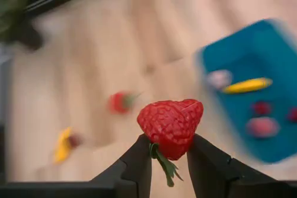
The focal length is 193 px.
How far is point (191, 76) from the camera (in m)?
0.355
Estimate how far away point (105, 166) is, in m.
0.338
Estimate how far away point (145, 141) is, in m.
0.094
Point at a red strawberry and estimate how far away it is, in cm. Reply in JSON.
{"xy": [171, 128], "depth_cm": 9.1}
